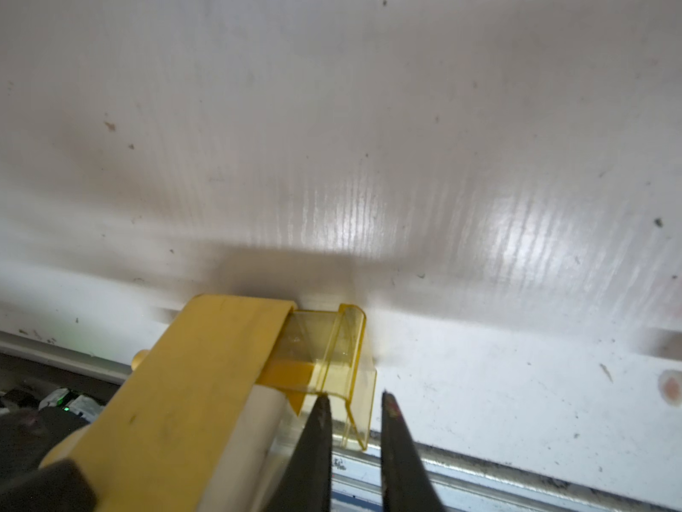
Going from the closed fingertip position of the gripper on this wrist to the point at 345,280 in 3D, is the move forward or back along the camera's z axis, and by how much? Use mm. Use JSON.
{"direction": "forward", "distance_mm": 23}

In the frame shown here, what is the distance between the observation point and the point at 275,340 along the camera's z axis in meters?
0.109

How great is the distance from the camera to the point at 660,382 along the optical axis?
0.096 m

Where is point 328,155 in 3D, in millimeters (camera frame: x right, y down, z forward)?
(-4, -32, 98)

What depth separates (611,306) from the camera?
9.7 cm

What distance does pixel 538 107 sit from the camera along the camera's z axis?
78 mm

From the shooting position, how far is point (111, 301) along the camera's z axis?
15.7 centimetres

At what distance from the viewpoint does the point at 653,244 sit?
0.282 ft

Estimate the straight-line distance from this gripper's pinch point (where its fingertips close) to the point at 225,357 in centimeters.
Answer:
5.0

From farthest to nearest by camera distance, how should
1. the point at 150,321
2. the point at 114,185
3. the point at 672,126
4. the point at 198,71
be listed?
the point at 150,321
the point at 114,185
the point at 198,71
the point at 672,126

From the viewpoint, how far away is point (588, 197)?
0.278 ft

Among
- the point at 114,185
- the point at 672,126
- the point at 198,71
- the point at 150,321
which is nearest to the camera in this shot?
the point at 672,126

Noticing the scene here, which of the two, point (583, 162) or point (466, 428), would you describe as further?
point (466, 428)

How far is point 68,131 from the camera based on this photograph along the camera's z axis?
0.384 ft

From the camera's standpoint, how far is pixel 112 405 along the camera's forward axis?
0.106 meters

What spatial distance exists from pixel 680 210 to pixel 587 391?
0.072 metres

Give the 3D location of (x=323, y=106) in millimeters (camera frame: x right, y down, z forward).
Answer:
(-5, -45, 91)

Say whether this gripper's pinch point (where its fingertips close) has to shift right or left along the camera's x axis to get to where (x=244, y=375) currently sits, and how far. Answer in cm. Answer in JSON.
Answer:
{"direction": "left", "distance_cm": 3.8}

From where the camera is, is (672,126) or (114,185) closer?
(672,126)

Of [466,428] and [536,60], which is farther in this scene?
[466,428]

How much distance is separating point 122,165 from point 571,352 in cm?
19.1

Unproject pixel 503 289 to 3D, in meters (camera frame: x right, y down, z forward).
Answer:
(0.060, 0.011, 0.104)

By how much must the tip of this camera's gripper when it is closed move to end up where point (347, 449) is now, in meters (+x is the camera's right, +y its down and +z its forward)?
(0.000, 0.056, 0.074)

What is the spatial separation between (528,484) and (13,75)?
0.927 ft

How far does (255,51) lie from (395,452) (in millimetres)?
113

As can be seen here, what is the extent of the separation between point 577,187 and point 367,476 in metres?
0.180

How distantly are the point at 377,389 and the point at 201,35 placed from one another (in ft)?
0.490
